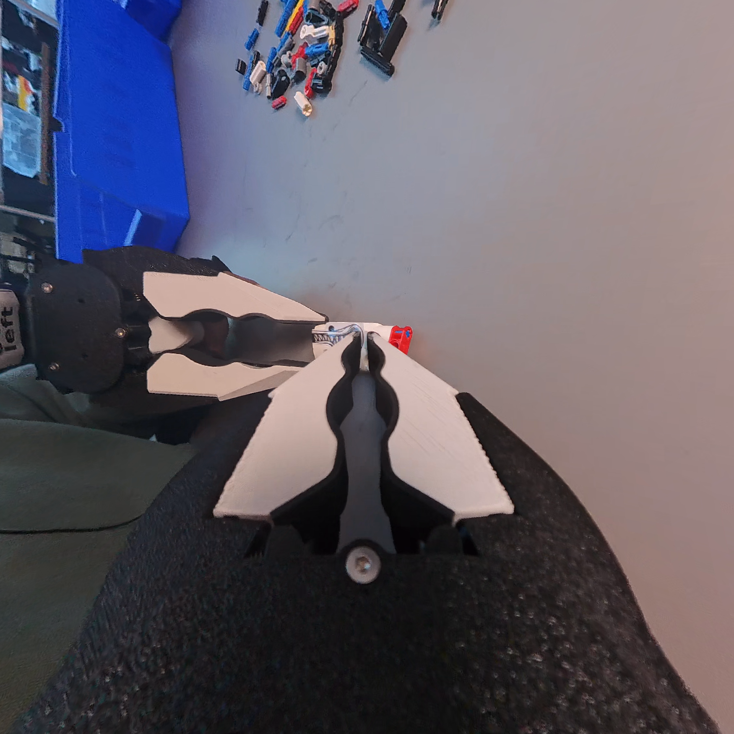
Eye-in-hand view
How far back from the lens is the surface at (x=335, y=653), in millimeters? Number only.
42
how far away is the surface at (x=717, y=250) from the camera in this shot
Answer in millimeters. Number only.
85
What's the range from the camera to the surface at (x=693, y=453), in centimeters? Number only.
9
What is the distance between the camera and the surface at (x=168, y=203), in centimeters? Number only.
34
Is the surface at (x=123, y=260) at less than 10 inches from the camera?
Yes.
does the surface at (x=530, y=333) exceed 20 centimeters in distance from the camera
No.
